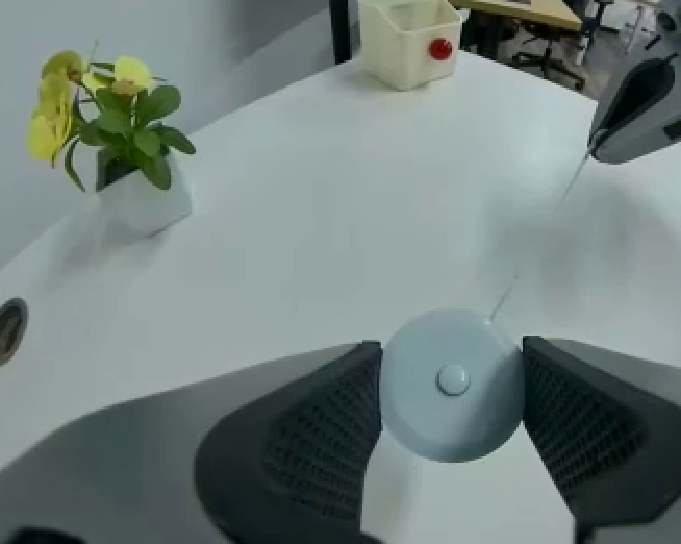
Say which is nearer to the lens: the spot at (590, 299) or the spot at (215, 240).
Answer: the spot at (590, 299)
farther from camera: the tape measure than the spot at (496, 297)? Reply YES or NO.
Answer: NO
